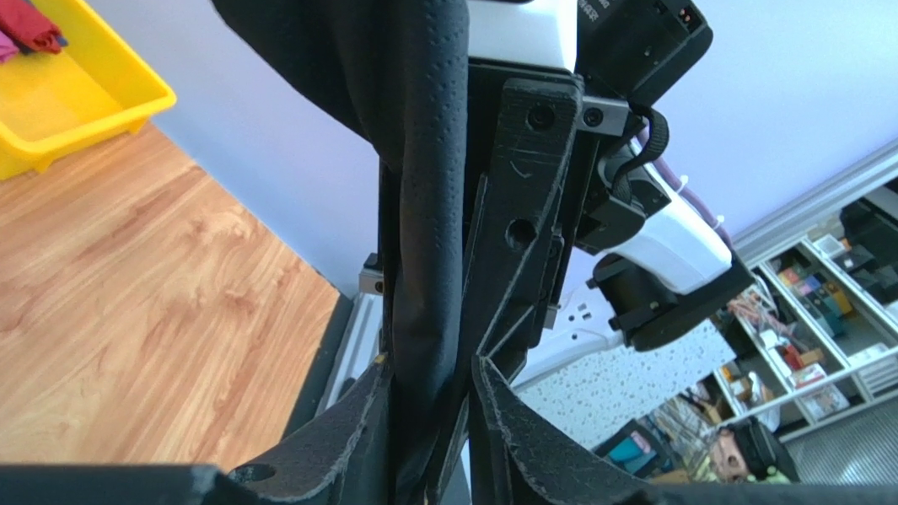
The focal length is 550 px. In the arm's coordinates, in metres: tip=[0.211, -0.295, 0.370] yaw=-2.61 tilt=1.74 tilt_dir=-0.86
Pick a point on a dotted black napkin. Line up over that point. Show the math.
Dotted black napkin: at (426, 181)
Going straight down, the gripper lands: below the image
Error right in the image ≈ -0.044 m
Error up in the image ≈ -0.012 m (as if seen from straight overhead; perspective puts the point's pixel above the landing spot)
Image right, in the arm's axes = (cos(yaw), sin(yaw)) = (cos(-2.61), sin(-2.61)) = (-0.862, -0.507)
Image up, in the arm's axes = (-sin(yaw), cos(yaw)) = (0.507, -0.862)
Move = error right × image right + error up × image up = -0.044 × (-0.862, -0.507) + (-0.012) × (0.507, -0.862) = (0.032, 0.033) m
Target = tip + move = (0.211, -0.295) + (0.032, 0.033) = (0.243, -0.262) m
Length of the move = √(0.032² + 0.033²) = 0.046 m
Lined up before moving (within 0.02 m)? 0.046 ≥ 0.02, so no
